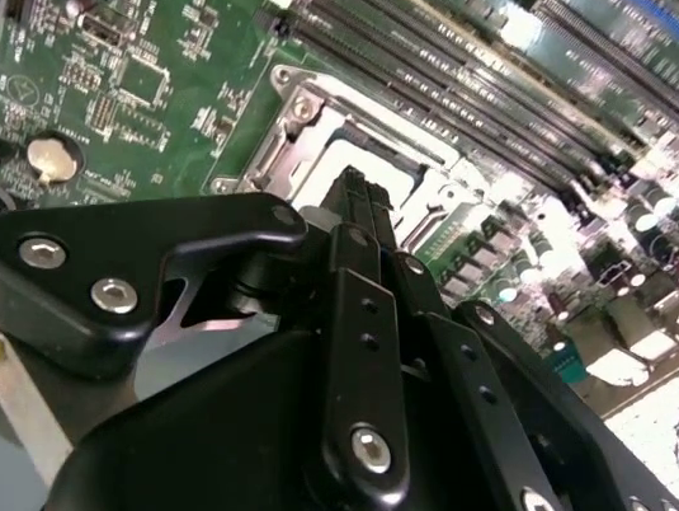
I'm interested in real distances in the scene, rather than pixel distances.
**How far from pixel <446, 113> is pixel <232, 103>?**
8.2 cm

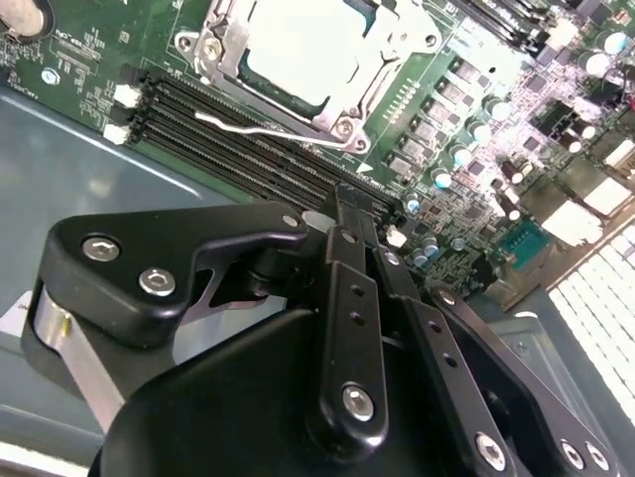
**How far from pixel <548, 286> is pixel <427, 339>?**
14.8 cm

